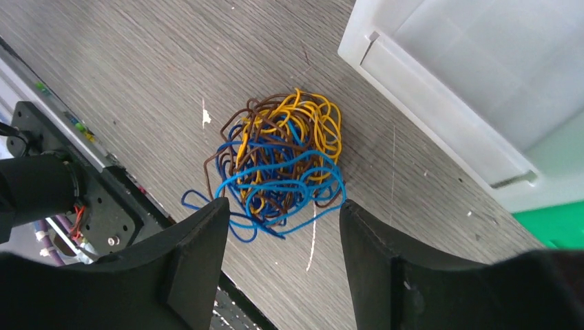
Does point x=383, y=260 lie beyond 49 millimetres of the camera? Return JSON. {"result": true}
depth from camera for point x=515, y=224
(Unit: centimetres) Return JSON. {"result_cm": 16.9}
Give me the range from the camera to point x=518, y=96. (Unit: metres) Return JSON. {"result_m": 0.156}
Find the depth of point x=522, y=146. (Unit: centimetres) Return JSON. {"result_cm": 15.9}
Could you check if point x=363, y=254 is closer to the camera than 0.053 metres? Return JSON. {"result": false}
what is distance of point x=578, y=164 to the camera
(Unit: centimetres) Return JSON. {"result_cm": 11.1}
